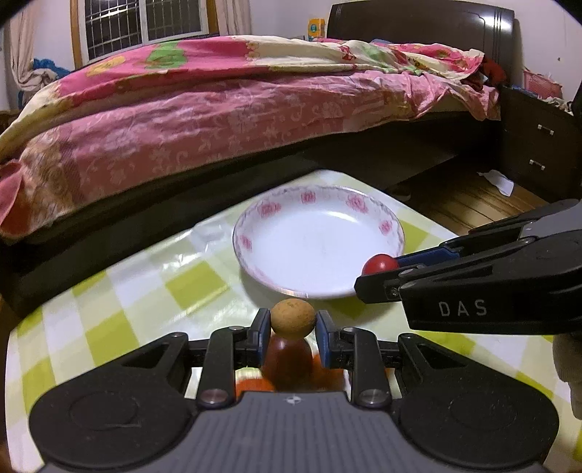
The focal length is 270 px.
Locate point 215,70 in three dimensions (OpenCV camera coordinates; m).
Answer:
(-0.106, -0.251, 0.302)

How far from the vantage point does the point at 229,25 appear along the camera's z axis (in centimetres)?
188.1

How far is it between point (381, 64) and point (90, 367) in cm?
80.3

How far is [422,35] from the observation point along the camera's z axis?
1171 mm

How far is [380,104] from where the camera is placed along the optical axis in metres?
0.454

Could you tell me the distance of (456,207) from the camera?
846 mm

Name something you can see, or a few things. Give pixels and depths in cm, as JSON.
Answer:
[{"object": "brown fruit", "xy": [293, 318], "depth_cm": 14.4}, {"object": "quilt", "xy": [226, 98], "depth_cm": 31.7}]

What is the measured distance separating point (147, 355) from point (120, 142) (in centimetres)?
28.7

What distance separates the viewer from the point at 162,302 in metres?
0.254

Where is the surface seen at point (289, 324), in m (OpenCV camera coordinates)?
(-0.002, 0.039, 0.144)

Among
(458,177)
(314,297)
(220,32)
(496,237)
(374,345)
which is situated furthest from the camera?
(220,32)

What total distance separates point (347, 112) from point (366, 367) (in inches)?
17.66

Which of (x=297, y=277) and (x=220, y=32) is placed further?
(x=220, y=32)

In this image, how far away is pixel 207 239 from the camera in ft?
1.050

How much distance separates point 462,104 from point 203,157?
82.8 centimetres

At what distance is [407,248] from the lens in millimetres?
302

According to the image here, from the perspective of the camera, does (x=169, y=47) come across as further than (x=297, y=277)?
Yes

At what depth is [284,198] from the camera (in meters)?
0.342
